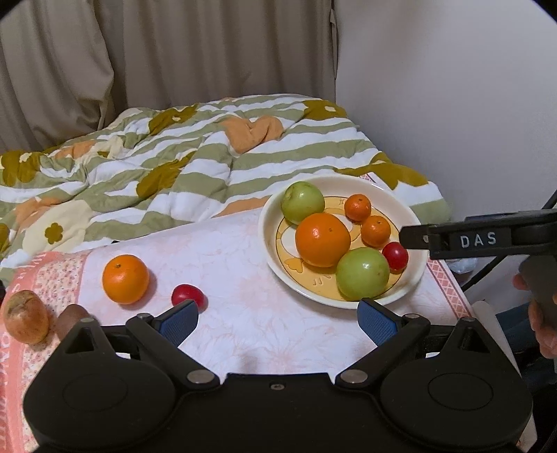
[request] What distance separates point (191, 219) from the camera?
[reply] 23.0 in
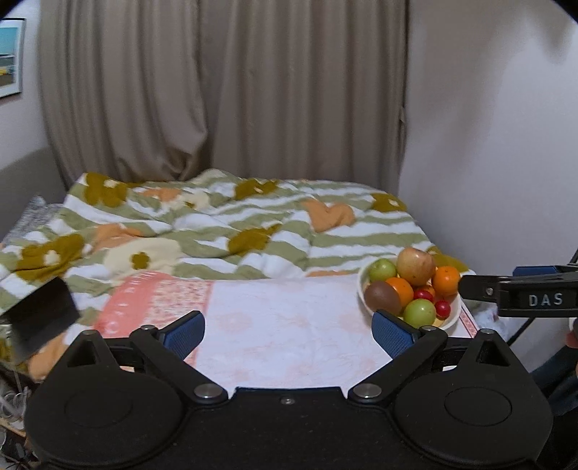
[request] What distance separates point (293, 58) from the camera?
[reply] 45.3 in
